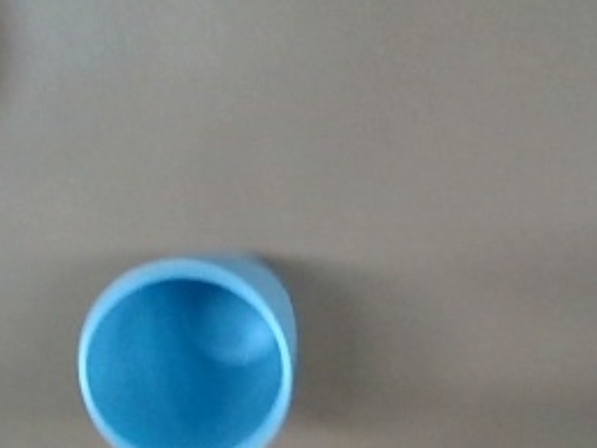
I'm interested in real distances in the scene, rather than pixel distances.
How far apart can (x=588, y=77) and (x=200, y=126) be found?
0.587 ft

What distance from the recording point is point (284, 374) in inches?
13.15

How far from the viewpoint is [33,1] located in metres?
0.422

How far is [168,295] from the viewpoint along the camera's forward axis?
1.326 ft

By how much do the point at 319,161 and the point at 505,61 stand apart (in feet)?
0.315

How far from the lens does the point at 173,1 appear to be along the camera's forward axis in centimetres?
41.6

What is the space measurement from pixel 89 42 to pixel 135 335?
0.468ft

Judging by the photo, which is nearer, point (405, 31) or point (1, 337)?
point (405, 31)

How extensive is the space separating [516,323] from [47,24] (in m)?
0.259

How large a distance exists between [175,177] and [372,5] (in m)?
0.121

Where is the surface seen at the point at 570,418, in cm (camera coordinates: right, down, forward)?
(13.0, 9.3, 42.1)

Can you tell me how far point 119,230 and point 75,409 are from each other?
0.303 feet

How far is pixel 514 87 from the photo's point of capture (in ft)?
1.329

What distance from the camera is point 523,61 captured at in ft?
1.323

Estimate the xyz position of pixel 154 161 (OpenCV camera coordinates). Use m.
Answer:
(-0.067, -0.029, 0.426)

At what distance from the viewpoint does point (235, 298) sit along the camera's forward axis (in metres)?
0.429

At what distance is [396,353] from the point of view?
426 mm

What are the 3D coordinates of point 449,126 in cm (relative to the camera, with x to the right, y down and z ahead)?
(7.0, -4.5, 41.0)

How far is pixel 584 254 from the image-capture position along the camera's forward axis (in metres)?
0.411

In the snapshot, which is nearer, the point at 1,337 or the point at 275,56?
the point at 275,56
